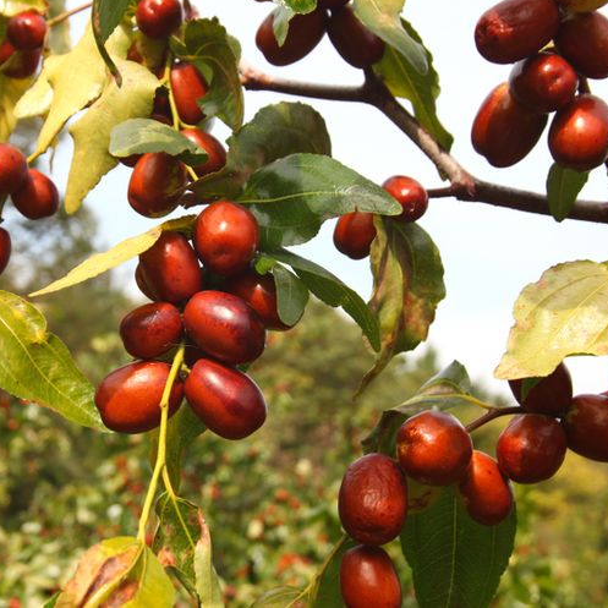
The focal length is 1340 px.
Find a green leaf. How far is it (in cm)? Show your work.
Position in the image: (308, 197)
Opposite edges: (240, 201), (384, 190)
Apparent span = √((384 − 240)² + (201 − 190)²) = 144 px
Actual span ≈ 4.1 cm
Depth = focal length × actual span / apparent span = 1340 × 4.1 / 144 = 38.2 cm
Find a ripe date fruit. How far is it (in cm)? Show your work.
Position in the image: (373, 499)
Opposite edges: (371, 544), (376, 453)
Apparent span = √((376 − 371)² + (544 − 453)²) = 91 px
Actual span ≈ 2.6 cm
Depth = focal length × actual span / apparent span = 1340 × 2.6 / 91 = 38.3 cm
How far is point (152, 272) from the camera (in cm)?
37.0
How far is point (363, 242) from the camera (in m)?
0.439
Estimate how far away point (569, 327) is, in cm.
37.7
